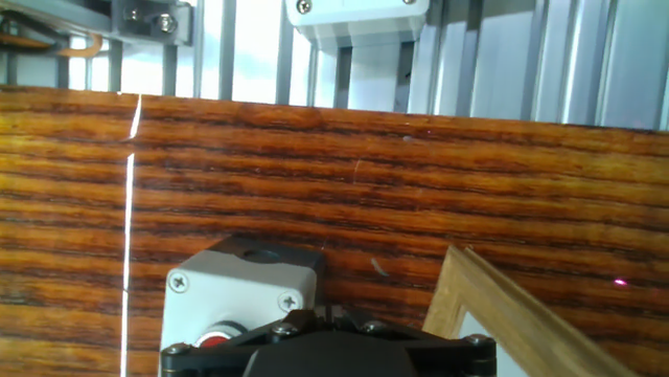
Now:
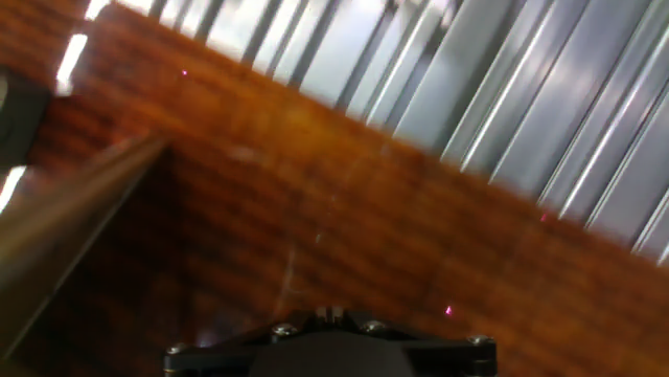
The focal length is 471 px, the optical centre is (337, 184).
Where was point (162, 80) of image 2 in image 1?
[436, 182]
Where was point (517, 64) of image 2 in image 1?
out of view
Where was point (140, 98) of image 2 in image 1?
[418, 212]
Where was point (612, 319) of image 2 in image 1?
out of view
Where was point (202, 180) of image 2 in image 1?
[522, 275]
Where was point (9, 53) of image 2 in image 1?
[256, 219]
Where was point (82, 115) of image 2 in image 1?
[360, 254]
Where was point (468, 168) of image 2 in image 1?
out of view
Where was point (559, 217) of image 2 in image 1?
out of view
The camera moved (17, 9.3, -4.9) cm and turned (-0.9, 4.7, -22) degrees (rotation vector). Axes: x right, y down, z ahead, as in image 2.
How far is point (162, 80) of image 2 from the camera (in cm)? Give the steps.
Same point in image 1: (436, 182)
Lens distortion: small
Without the rotation = (436, 182) rotated by (0.9, -4.7, 22) degrees = (392, 204)
Shift in x = 392 - 162 = 230 px
Pixels from centre = 392 - 337 = 55 px
Depth = (focal length * move right - pixels from centre * move ahead) / shift = (471 * 17 - 55 * (-4.9)) / 230 = (8007 - (-269.5)) / 230 = 8276.5 / 230 = 36.0 cm
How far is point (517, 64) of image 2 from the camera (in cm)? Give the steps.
Same point in image 1: out of view, so can't triangulate
Depth by eye: about 34.3 cm
